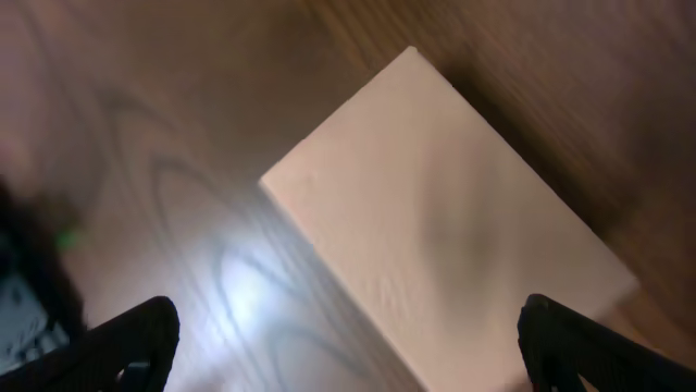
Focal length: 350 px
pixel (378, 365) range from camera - 31.4 centimeters
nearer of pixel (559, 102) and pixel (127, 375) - pixel (127, 375)
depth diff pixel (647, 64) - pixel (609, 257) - 9.7 centimeters
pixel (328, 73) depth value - 34.2 centimeters
